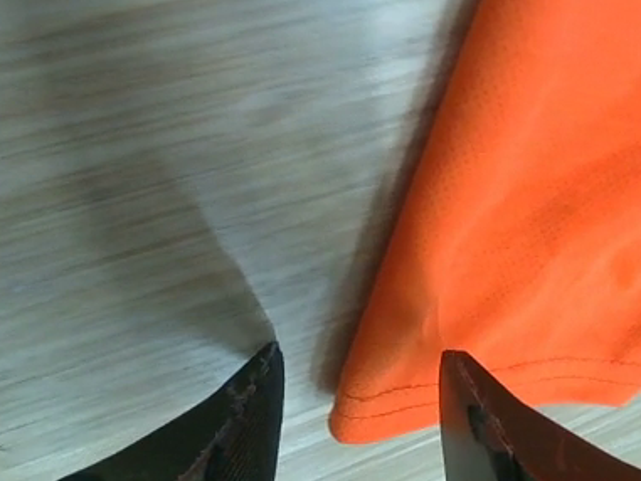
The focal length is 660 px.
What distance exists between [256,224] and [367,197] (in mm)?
23

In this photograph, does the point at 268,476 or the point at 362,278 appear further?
the point at 362,278

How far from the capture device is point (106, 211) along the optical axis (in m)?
0.117

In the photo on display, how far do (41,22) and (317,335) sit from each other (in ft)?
0.279

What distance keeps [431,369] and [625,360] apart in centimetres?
7.4

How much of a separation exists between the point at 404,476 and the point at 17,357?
12.5 cm

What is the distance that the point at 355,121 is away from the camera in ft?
0.404

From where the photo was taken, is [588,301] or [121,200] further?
[588,301]

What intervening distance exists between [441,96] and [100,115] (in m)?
0.061

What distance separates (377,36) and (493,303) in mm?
73

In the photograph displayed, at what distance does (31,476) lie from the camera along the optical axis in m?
0.147

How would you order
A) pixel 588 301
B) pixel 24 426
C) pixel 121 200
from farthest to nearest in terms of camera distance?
1. pixel 588 301
2. pixel 24 426
3. pixel 121 200

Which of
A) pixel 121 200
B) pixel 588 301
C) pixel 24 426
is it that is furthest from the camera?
pixel 588 301

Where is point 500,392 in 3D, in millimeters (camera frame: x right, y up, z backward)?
(31, -26, -108)

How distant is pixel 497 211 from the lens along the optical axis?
0.142m

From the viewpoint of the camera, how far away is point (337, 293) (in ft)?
0.483

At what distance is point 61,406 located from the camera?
13.8cm

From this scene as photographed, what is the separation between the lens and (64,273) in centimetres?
12.1

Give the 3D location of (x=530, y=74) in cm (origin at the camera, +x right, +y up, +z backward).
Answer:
(3.9, 3.1, -12.0)

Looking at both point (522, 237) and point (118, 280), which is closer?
point (118, 280)

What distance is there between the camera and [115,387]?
0.140 meters

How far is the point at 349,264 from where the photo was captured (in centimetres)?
14.3

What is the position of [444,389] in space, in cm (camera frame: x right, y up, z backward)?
(2.4, -2.9, -12.6)
